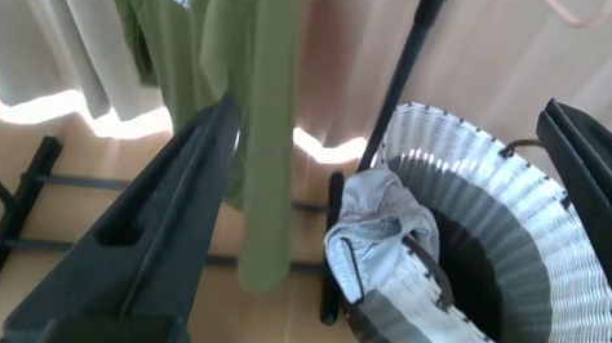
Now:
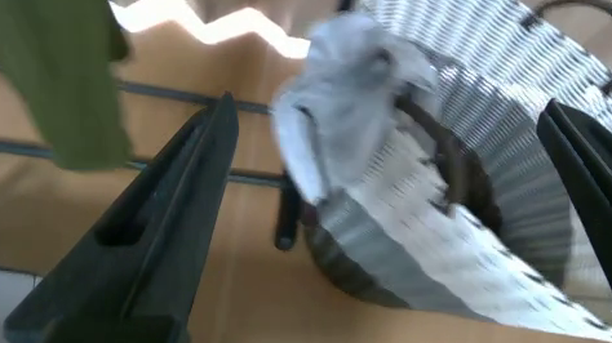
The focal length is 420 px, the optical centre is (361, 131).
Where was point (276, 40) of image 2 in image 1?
[315, 151]
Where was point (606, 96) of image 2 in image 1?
[564, 208]
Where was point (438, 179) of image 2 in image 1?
[435, 286]
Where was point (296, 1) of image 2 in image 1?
[330, 124]
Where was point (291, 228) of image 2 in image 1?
[334, 308]
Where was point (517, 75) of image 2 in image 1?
[501, 187]
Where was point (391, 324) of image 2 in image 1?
out of view
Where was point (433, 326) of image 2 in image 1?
out of view
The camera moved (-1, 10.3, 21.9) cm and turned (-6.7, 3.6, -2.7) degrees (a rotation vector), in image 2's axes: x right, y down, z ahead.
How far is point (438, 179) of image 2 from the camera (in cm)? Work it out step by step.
Same point in image 1: (435, 286)
Lens distortion: small
Without the rotation = (435, 286) rotated by (6.7, -3.6, 2.7) degrees = (400, 234)
Disparity in y = 234 - 179 = 55 px
Pixels from centre = 234 - 131 = 103 px
Depth = (focal length · move down - pixels from centre · move ahead) / disparity = (420 · 10.3 - 103 · 21.9) / 55 = (4326 - 2255.7) / 55 = 2070.3 / 55 = 37.6 cm
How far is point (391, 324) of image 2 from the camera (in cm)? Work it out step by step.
Same point in image 1: out of view, so can't triangulate
Depth ≈ 74.8 cm
